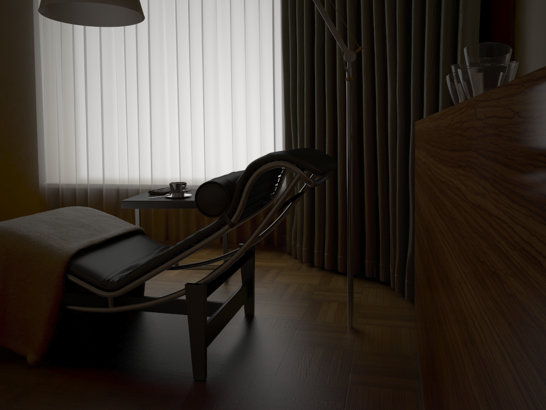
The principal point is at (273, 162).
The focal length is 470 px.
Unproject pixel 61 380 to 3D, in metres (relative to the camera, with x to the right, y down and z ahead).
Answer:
(-0.75, 0.77, 1.67)

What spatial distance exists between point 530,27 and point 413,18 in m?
0.58

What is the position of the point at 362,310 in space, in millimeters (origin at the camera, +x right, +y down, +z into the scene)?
(437, 718, 2289)

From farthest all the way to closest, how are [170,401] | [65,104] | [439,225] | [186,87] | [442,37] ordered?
[65,104]
[186,87]
[442,37]
[170,401]
[439,225]

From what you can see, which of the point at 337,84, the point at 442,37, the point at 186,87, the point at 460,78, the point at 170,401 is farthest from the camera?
the point at 186,87

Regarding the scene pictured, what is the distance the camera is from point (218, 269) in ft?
5.38

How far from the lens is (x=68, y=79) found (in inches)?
151

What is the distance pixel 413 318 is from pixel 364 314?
22cm

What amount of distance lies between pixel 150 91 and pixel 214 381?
249 centimetres

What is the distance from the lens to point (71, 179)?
3876 millimetres

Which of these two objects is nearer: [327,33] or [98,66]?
[327,33]

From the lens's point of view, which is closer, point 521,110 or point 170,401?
point 521,110

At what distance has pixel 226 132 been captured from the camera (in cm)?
355

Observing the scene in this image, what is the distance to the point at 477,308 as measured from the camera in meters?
0.53

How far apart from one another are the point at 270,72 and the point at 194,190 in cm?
108

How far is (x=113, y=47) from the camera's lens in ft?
12.3

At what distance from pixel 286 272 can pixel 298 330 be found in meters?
0.88

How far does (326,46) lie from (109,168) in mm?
2008

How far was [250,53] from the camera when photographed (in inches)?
136

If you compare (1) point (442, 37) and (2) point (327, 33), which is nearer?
(1) point (442, 37)

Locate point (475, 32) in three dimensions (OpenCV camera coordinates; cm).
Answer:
(89, -57, 208)

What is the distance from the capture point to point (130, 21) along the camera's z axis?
7.63ft

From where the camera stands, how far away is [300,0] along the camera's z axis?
3070mm
